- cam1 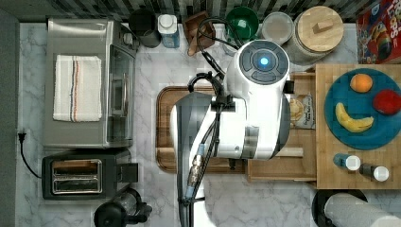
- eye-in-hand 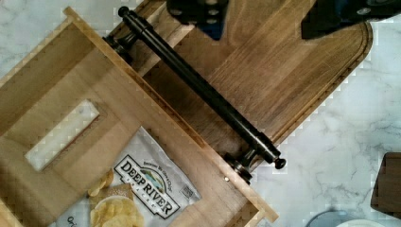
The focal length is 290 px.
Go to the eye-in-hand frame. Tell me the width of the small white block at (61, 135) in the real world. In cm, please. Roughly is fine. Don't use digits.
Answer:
Three centimetres.
